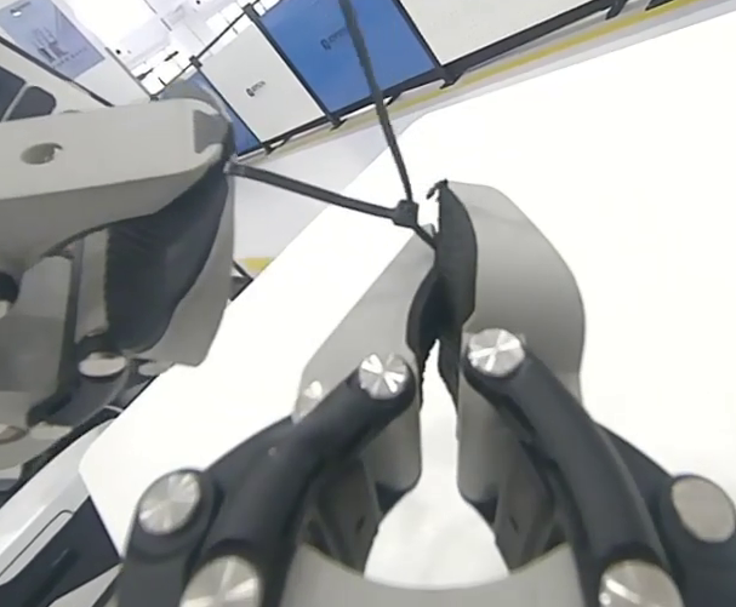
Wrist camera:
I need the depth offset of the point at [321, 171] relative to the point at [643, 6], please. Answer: Approximately 1.22 m
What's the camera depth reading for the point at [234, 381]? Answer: Approximately 0.51 m
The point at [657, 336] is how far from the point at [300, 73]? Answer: Approximately 4.04 m
